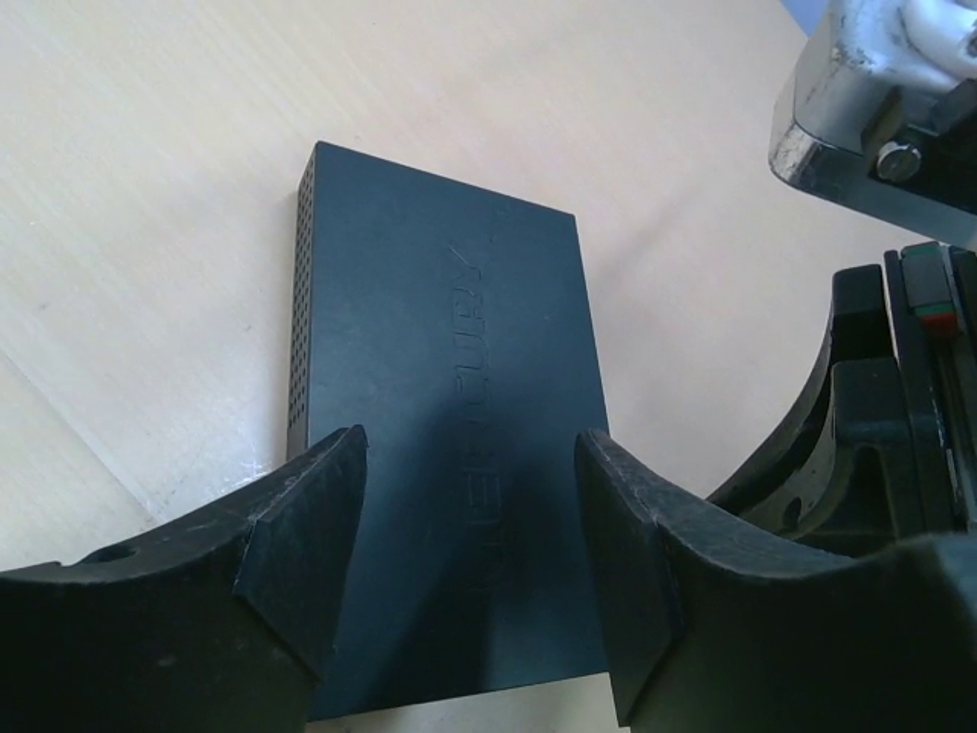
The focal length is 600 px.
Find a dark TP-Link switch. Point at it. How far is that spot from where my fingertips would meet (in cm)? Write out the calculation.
Where the fingertips would meet: at (469, 440), depth ≈ 14.9 cm
Dark TP-Link switch: at (443, 335), depth ≈ 17.9 cm
Forward = object depth - fingertip depth = 17.9 - 14.9 = 3.0 cm
Right of the fingertips ≈ -0.9 cm
Down from the fingertips ≈ -2.8 cm
Distance = √(forward² + right² + down²) = √(3.0² + (-0.9)² + (-2.8)²) = 4.2 cm
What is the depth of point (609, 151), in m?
0.299
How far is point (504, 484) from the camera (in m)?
0.170
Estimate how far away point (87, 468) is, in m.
0.144
